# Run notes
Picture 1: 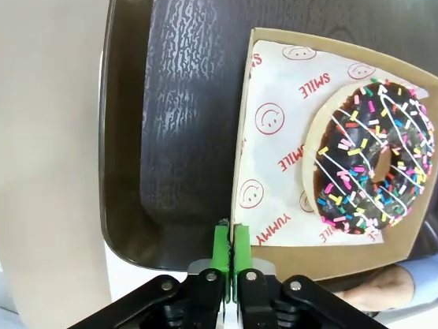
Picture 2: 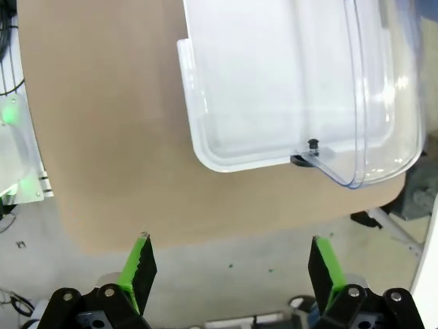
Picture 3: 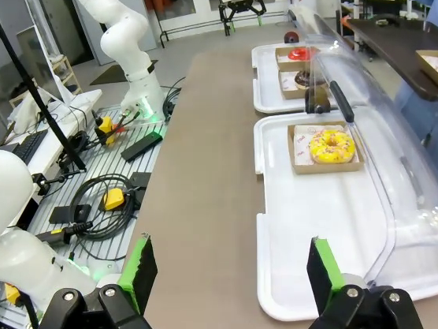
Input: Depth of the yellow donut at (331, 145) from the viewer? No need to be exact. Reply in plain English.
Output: Somewhere near 21 inches.
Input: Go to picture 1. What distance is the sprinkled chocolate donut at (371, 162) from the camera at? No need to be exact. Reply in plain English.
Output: 6 inches or so.
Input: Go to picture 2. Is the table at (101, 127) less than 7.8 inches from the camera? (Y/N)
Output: N
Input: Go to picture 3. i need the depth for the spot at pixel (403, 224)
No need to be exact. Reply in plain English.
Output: I'd estimate 9 inches.
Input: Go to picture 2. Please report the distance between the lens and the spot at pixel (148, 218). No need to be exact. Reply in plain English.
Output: Approximately 17 inches.
